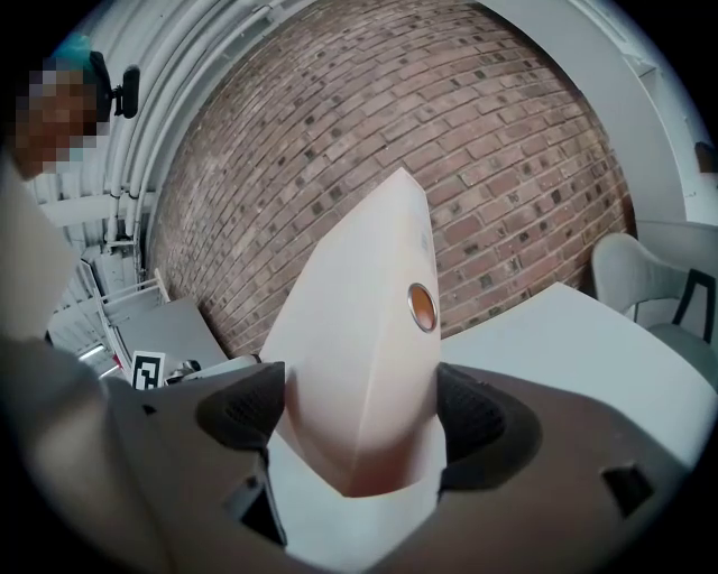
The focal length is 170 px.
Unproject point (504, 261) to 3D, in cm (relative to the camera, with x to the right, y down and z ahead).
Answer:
(43.5, -6.7, 41.1)

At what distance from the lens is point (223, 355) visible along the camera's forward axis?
2.691 feet

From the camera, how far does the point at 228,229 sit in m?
0.656

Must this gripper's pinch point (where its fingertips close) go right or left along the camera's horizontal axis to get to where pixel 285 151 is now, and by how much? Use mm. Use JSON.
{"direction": "left", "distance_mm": 256}

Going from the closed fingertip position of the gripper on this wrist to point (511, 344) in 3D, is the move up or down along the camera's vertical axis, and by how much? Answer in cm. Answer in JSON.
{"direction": "down", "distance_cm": 10.8}

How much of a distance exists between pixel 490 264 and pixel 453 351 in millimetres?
283

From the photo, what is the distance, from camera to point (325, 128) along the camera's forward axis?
1.432 ft

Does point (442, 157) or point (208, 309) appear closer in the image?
point (442, 157)

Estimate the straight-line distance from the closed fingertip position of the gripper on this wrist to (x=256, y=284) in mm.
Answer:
737

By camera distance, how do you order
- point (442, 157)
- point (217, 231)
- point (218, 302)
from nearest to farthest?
point (442, 157), point (217, 231), point (218, 302)

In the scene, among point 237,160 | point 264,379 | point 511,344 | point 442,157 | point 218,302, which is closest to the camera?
point 264,379

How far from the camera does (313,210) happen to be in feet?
1.736

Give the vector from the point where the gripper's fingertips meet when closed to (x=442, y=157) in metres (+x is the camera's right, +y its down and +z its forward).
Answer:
(0.245, -0.413, 0.278)

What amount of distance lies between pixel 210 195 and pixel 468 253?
3.781ft

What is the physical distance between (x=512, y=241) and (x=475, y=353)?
1.126 ft

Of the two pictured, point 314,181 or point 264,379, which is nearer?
point 264,379

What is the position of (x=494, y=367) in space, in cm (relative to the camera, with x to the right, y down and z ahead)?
(33.8, 20.7, 33.0)

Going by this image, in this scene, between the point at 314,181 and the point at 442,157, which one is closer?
the point at 442,157

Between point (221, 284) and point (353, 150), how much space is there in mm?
897

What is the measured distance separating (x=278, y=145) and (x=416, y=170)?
0.507 m

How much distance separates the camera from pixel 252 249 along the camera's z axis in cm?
64.3

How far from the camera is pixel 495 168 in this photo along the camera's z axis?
0.347 meters

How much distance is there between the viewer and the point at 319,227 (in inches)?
21.28

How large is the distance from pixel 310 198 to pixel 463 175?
0.479 metres

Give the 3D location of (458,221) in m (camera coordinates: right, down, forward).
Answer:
(0.283, -0.179, 0.424)

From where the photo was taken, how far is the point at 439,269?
0.475 meters

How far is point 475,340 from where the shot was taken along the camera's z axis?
1.408 feet
